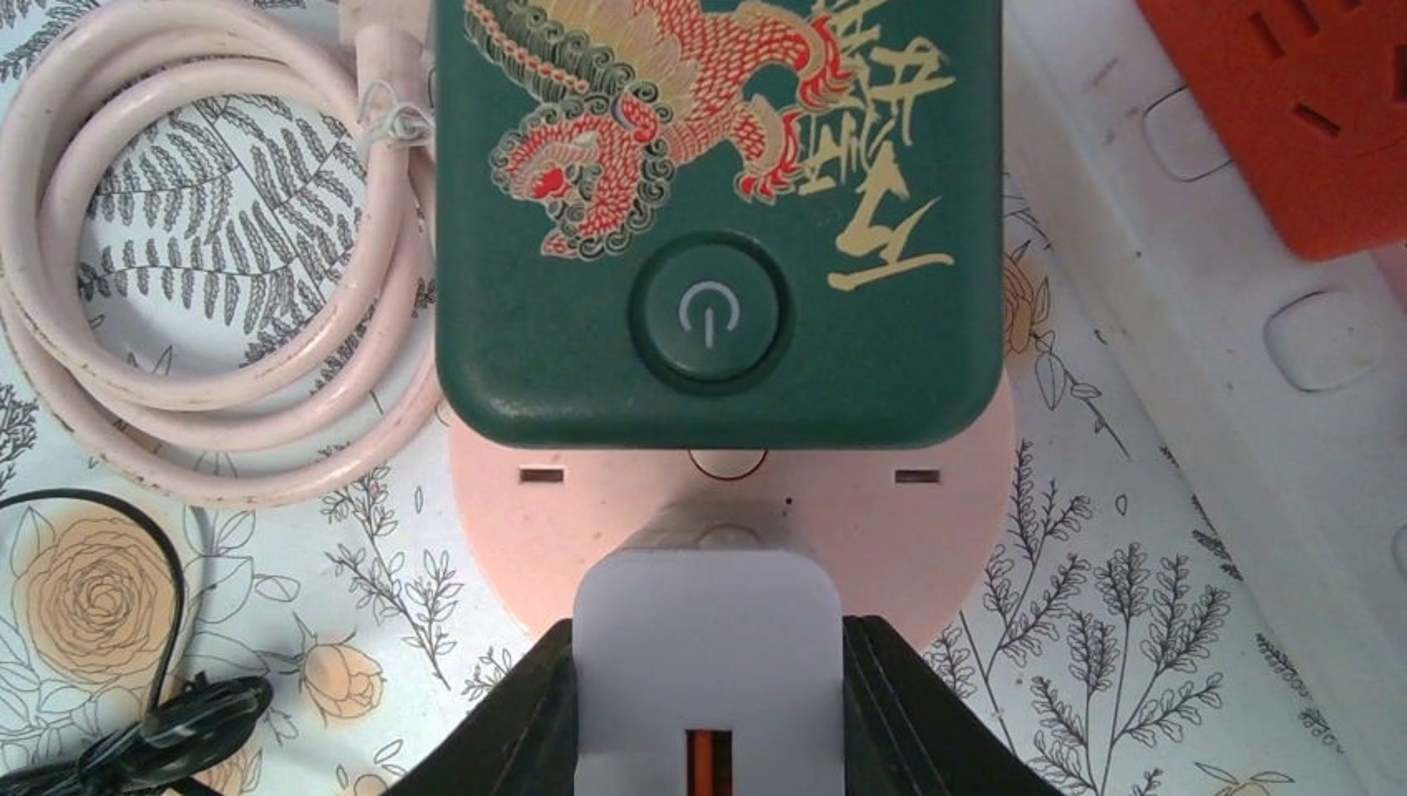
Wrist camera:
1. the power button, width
Close to 0.013 metres.
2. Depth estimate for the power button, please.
0.066 metres.
